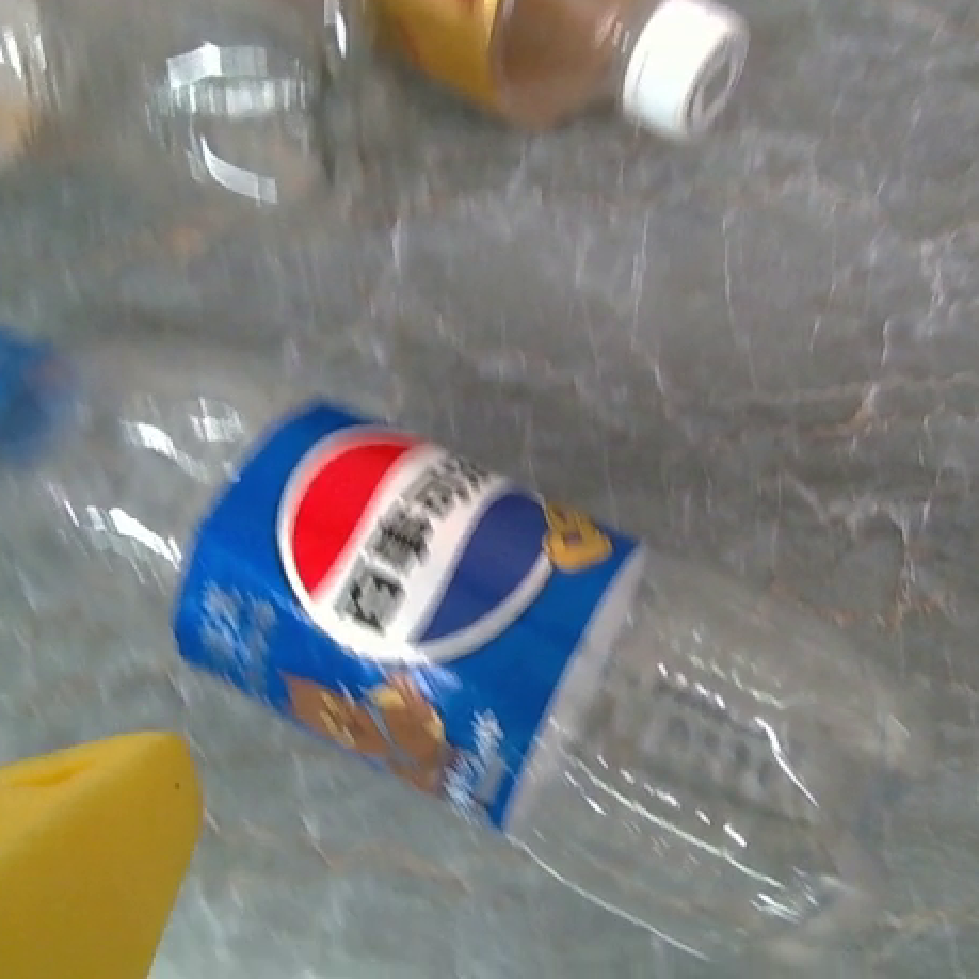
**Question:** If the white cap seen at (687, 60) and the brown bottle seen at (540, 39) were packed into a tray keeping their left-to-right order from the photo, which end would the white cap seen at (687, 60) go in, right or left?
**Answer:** Right

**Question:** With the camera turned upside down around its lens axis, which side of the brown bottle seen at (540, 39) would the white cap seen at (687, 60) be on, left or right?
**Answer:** Left

